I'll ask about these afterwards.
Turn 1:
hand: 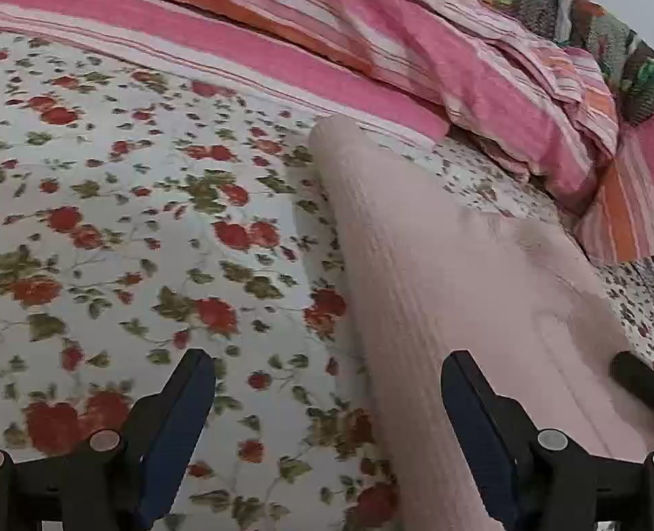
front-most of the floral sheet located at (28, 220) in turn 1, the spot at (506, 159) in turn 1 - The floral sheet located at (28, 220) in turn 1.
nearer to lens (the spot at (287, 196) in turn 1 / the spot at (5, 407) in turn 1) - The spot at (5, 407) in turn 1.
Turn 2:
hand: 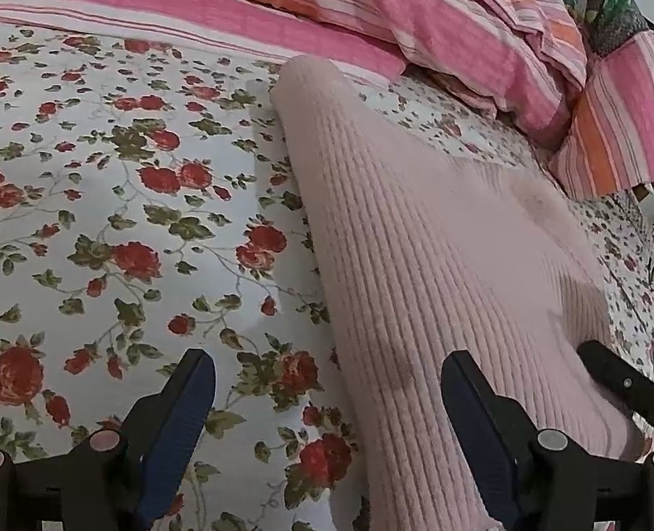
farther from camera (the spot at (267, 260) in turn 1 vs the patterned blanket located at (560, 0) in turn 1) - The patterned blanket located at (560, 0) in turn 1.
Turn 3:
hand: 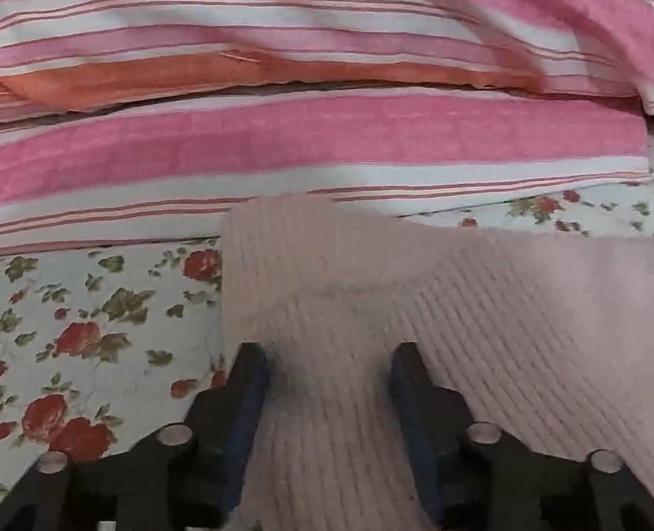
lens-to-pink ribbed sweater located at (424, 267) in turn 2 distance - 17 centimeters.
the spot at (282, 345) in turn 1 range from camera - 20 centimeters.
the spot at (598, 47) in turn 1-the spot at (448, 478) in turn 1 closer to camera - The spot at (448, 478) in turn 1.
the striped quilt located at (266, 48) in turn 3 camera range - 21 centimeters.
